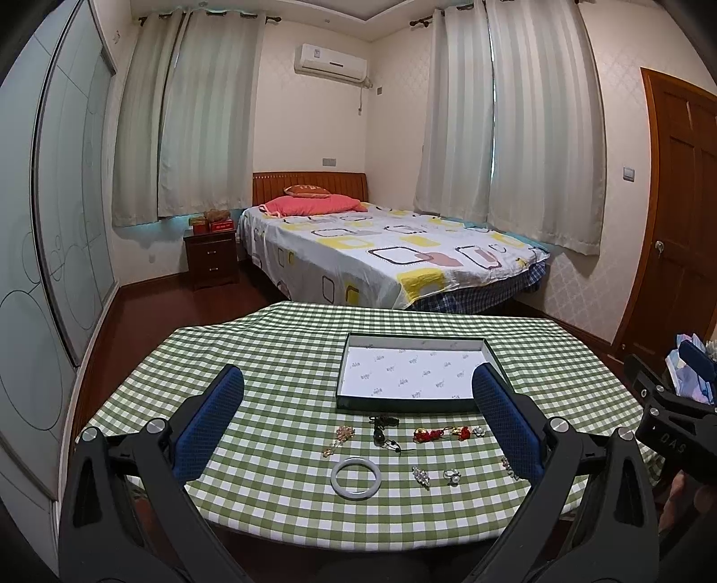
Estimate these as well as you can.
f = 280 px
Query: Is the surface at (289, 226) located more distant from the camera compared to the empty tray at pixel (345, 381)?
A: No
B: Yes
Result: B
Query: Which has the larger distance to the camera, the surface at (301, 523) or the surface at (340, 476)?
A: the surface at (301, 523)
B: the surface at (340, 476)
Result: B
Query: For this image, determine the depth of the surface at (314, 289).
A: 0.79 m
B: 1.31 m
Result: B
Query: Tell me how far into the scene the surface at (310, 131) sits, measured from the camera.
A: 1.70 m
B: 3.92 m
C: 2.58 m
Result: C
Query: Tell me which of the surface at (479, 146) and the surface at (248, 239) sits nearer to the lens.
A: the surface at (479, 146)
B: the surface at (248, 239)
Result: A
